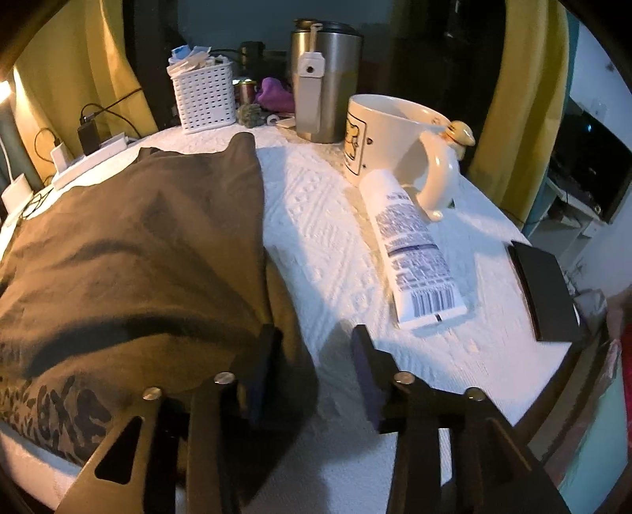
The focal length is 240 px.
The camera is separated from the point at (121, 150) by 32.0 centimeters.
From where the picture was taken, the point at (230, 179) is about 21.0 centimeters away.
Checking the point at (370, 168) against the point at (407, 255), the one with less depth is the point at (407, 255).
The range from the camera to the point at (467, 111) is 47.5 centimeters.
The photo places the point at (427, 345) at a depth of 12.6 centimeters.
From the viewpoint of this photo, the point at (444, 440) is 9.2 centimeters away.
